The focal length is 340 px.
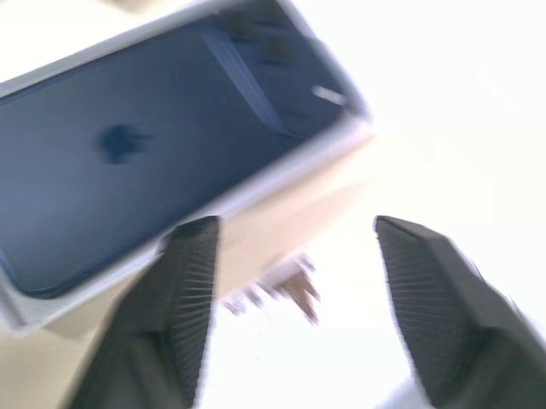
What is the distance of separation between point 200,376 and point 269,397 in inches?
3.13

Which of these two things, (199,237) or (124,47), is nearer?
(199,237)

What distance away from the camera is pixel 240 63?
0.540ft

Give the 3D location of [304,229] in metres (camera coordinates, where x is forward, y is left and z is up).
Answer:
(0.168, -0.018, -0.013)

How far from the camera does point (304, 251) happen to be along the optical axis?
0.17 metres

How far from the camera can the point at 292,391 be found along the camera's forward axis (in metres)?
0.15

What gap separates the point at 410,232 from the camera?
0.08 m

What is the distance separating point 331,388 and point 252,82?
14.7cm

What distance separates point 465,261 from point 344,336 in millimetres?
101

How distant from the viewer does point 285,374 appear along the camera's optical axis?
0.15 metres

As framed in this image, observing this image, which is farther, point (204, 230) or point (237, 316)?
point (237, 316)

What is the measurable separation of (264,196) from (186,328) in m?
0.10

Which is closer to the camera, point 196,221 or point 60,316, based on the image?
point 196,221

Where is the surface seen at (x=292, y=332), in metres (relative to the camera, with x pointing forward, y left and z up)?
(0.153, -0.011, -0.059)

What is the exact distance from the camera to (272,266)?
0.520ft

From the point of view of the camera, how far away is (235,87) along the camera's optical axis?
0.16 metres

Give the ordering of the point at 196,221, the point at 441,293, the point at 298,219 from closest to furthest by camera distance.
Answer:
1. the point at 441,293
2. the point at 196,221
3. the point at 298,219

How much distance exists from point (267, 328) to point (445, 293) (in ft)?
0.33

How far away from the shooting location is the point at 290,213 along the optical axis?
16.8 centimetres

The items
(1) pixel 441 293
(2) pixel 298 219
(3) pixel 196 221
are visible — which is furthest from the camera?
(2) pixel 298 219

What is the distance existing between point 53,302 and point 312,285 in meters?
0.11

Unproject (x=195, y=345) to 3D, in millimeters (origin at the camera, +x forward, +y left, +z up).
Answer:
(72, 16, -30)

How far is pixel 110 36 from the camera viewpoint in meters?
0.17
